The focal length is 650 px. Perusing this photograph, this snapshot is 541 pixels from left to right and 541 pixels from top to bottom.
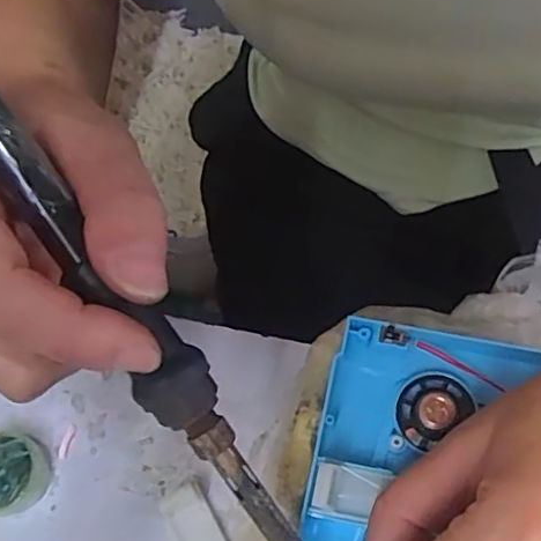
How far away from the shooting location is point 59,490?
0.913ft

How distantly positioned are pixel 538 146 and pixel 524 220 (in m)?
0.04

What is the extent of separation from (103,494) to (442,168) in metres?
0.24

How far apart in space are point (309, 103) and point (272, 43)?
0.12m

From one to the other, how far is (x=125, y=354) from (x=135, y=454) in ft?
0.41

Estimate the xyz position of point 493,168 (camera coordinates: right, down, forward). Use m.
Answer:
(0.121, -0.054, 0.347)

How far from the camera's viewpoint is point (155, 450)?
0.28m

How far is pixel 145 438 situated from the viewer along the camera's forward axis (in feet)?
0.93

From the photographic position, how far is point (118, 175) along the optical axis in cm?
18.2

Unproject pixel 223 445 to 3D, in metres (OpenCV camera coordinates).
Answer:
(-0.013, 0.052, 0.191)

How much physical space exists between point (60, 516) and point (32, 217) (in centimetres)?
14.9

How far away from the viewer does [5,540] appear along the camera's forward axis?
0.893 ft

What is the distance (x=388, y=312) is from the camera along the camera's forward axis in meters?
0.26

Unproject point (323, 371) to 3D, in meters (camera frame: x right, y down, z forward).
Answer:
(0.021, 0.039, 0.247)

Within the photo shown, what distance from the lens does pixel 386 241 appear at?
1.262 feet

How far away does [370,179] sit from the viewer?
0.37 m

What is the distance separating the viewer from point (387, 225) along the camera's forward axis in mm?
386
